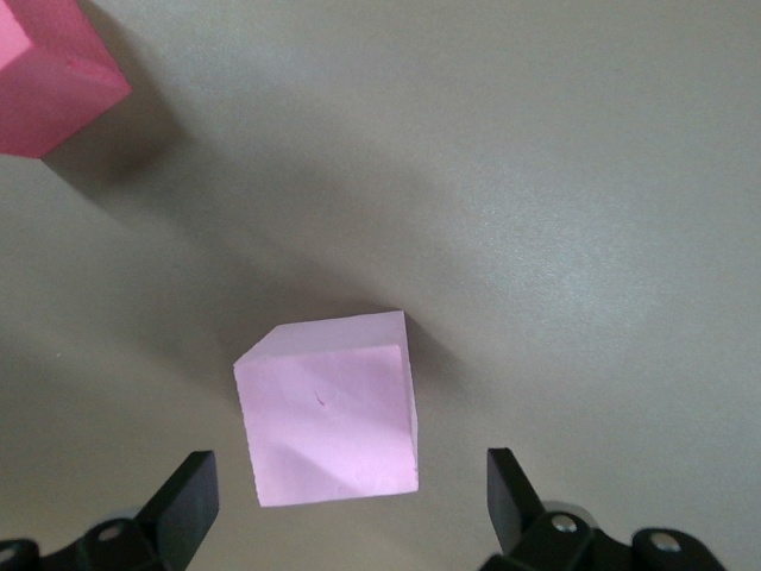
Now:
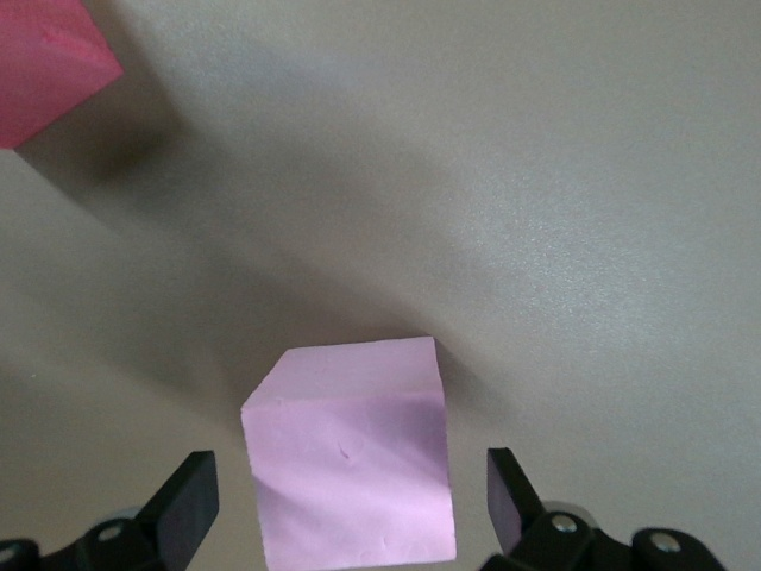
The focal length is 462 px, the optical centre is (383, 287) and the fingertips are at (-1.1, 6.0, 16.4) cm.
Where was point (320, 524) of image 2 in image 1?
[302, 462]
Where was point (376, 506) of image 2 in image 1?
[348, 446]
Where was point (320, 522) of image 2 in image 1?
[302, 461]
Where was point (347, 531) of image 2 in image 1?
[325, 468]
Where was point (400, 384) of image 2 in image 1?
[366, 343]
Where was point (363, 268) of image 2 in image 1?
[342, 252]
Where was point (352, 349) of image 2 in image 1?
[333, 323]
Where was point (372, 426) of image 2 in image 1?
[342, 377]
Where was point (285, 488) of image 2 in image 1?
[272, 431]
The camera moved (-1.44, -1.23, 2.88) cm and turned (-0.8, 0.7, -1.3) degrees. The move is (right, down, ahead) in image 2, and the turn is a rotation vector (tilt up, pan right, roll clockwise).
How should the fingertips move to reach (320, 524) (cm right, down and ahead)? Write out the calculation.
Match in image 1: (302, 462)
Lens distortion: small
Corrected for the turn = (302, 462) rotated by (0.8, -0.7, 1.3) degrees = (293, 453)
Disparity in y = 453 - 524 = -71 px
Pixels from centre = 453 - 287 = 166 px
Depth = (focal length * move down - pixels from centre * move ahead) / disparity = (462 * (-1.23) - 166 * 2.88) / (-71) = (-568.26 - 478.08) / (-71) = -1046.34 / (-71) = 14.7 cm
Right of the camera = (x - centre x) * depth / focal length = (320 - 383) * 14.7 / 462 = -2.0 cm
Down from the camera = (y - centre y) * depth / focal length = (524 - 287) * 14.7 / 462 = 7.5 cm
Offset = (right, down, depth) - fingertips = (-2.0, 7.5, 14.7) - (-1.1, 6.0, 16.4) = (-0.9, 1.5, -1.7) cm
If I closed now, would that point be between the fingertips? maybe
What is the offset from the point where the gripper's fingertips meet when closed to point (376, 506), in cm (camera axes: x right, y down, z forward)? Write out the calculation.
Match in image 1: (348, 446)
Lens distortion: small
Corrected for the turn = (348, 446) rotated by (0.8, -0.7, 1.3) degrees = (339, 438)
Disparity in y = 438 - 506 = -68 px
Pixels from centre = 438 - 287 = 151 px
Depth = (focal length * move down - pixels from centre * move ahead) / disparity = (462 * (-1.23) - 151 * 2.88) / (-68) = (-568.26 - 434.88) / (-68) = -1003.14 / (-68) = 14.8 cm
Right of the camera = (x - centre x) * depth / focal length = (376 - 383) * 14.8 / 462 = -0.2 cm
Down from the camera = (y - centre y) * depth / focal length = (506 - 287) * 14.8 / 462 = 7.0 cm
Offset = (right, down, depth) - fingertips = (-0.2, 7.0, 14.8) - (-1.1, 6.0, 16.4) = (0.9, 1.0, -1.6) cm
If I closed now, would that point be between the fingertips? yes
